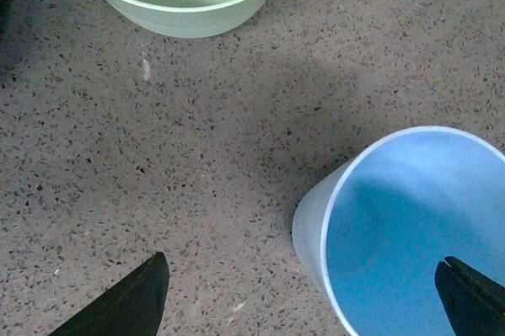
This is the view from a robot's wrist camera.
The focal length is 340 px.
remaining stroke from the jaw tips to the green bowl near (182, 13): 8 centimeters.
the green bowl sideways distance from gripper: Left 4 centimeters.
